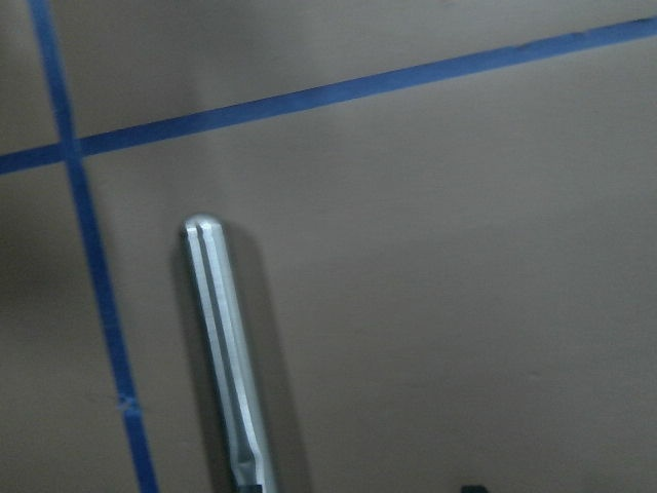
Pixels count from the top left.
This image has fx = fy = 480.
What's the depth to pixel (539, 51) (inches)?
9.9 in
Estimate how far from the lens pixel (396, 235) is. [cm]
25.2 cm
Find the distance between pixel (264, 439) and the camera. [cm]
25.2 cm
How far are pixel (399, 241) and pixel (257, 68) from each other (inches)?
4.7 in
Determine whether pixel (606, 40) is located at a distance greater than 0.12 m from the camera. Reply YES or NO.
YES
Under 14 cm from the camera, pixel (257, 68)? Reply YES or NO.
NO
